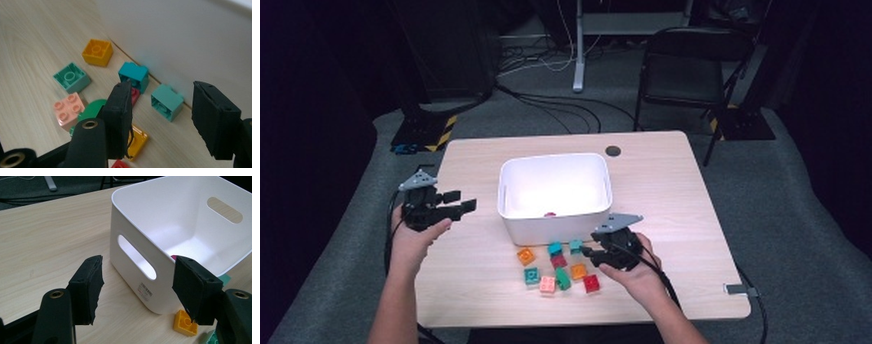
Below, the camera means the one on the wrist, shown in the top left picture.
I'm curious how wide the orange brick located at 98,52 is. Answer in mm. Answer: 38 mm
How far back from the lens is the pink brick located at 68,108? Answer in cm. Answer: 20.2 cm
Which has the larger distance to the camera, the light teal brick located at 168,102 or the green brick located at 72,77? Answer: the green brick
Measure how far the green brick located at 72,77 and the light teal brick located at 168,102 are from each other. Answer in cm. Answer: 13.2 cm
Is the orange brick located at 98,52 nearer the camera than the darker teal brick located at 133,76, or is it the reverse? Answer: the darker teal brick
